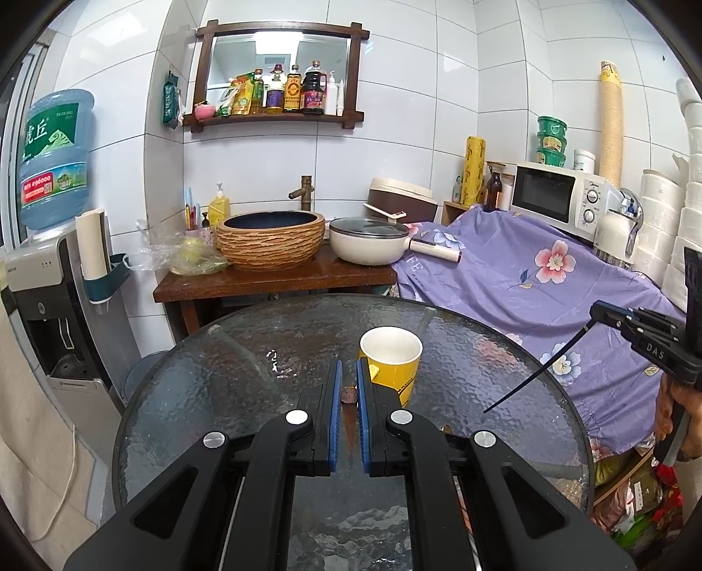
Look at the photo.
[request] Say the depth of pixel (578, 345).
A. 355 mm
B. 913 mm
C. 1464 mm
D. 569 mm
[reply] D. 569 mm
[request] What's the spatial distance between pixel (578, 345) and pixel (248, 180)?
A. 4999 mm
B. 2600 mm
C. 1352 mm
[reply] C. 1352 mm
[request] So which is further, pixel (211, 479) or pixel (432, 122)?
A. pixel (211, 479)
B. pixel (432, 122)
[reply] B. pixel (432, 122)
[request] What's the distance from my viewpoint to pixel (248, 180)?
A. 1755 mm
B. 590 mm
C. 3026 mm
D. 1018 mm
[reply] D. 1018 mm
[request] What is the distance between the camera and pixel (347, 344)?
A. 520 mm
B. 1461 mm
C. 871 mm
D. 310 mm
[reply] A. 520 mm
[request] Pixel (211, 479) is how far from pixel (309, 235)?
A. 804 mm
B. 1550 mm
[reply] A. 804 mm
